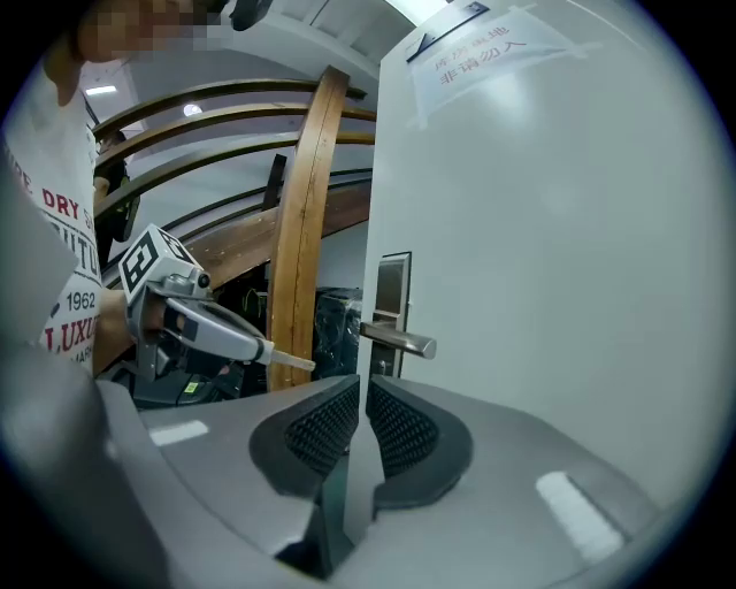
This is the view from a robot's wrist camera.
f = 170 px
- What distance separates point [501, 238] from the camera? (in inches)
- 6.4 inches
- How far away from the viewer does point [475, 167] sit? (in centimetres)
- 18.3 centimetres
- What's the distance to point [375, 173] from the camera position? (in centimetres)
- 37.5 centimetres
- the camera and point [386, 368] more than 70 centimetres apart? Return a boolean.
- false
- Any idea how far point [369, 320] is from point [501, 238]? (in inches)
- 10.4 inches
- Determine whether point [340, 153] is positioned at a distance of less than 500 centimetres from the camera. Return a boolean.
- true
